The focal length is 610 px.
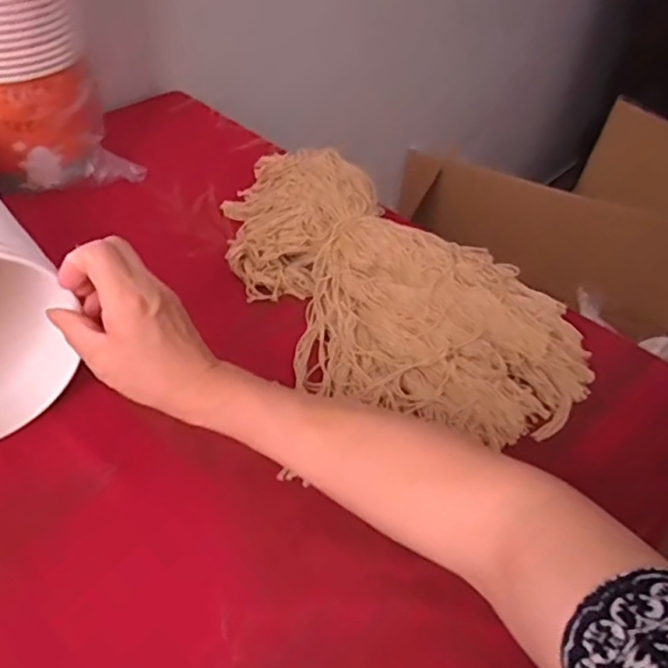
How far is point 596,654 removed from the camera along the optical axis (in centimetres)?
26.2

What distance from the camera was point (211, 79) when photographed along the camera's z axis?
91.3cm

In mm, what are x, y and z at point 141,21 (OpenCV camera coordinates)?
(-284, -462, 910)

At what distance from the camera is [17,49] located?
0.570 meters

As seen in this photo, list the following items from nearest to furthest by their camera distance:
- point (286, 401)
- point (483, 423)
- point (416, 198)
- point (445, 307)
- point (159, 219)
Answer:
point (286, 401) → point (483, 423) → point (445, 307) → point (159, 219) → point (416, 198)

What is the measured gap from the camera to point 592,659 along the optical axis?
0.264 metres

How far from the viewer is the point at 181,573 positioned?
0.398 m

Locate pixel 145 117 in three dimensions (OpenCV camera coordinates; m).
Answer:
(-0.259, -0.298, 0.850)

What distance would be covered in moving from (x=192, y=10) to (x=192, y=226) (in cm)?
37.7

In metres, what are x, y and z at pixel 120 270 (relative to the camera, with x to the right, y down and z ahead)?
(-0.139, -0.041, 0.399)

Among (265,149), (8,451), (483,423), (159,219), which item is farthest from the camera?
(265,149)

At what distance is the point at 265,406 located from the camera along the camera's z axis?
0.383 m

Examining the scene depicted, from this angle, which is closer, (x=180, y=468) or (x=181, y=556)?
(x=181, y=556)

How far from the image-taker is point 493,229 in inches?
50.09

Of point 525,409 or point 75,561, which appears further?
point 525,409

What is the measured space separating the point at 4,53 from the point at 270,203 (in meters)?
0.280

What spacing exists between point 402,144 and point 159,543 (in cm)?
89.4

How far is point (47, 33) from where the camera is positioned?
570mm

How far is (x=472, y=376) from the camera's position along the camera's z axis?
50.1cm

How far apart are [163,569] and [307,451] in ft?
0.418

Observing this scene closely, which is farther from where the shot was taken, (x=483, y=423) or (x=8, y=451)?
(x=483, y=423)

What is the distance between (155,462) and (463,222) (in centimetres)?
96.3

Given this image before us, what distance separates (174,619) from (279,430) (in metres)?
0.133
